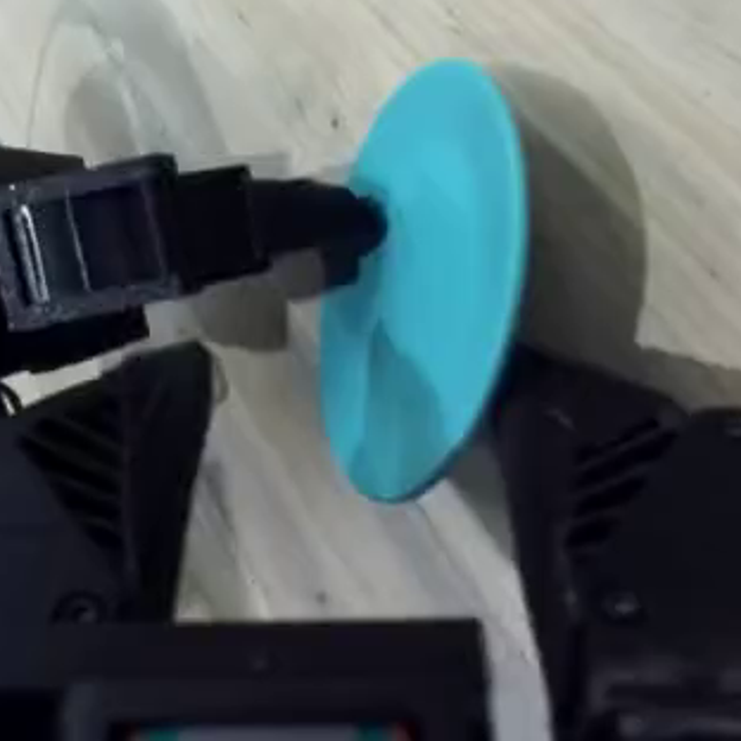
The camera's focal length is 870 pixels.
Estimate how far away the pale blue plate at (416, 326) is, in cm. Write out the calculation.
Physical size ≈ 11.1 cm
Edges: (380, 500), (472, 65)
Size in the image = √((472 − 380)² + (500 − 65)²) = 445 px
Depth = focal length × physical size ÷ size in the image = 870 × 11.1 ÷ 445 = 21.7 cm
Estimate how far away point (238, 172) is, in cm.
23.3
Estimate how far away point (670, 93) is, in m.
0.20
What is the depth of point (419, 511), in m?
0.26
